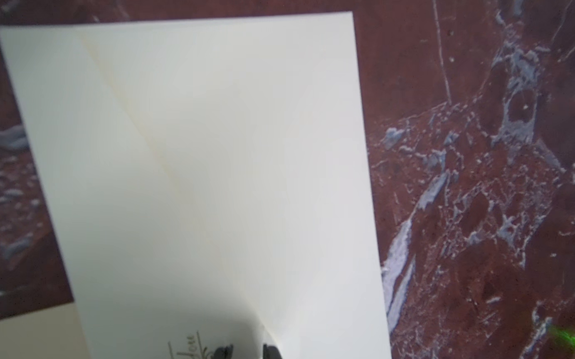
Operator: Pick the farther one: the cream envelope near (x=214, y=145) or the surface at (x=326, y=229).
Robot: The surface at (x=326, y=229).
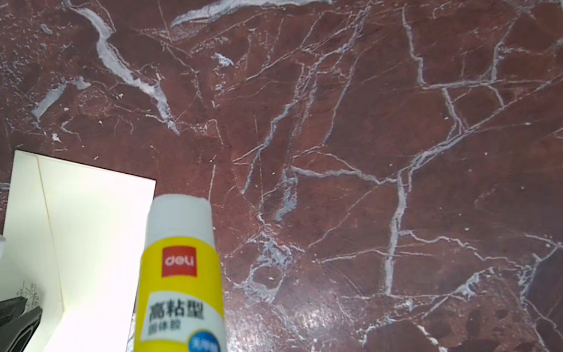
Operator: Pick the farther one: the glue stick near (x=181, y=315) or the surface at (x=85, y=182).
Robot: The surface at (x=85, y=182).
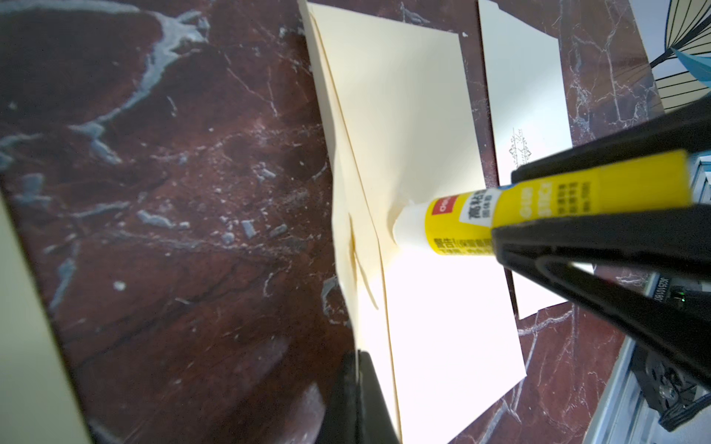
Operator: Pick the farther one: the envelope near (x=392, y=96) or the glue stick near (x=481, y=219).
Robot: The envelope.
